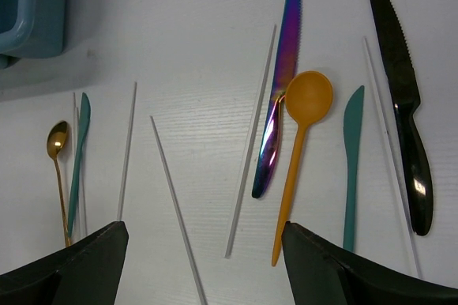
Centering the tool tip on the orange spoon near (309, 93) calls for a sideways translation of 93 millimeters right.
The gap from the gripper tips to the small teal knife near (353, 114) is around 190 millimeters.
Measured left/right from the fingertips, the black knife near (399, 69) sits 157 millimeters right.
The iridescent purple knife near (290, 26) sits 235 millimeters from the gripper's fingertips.
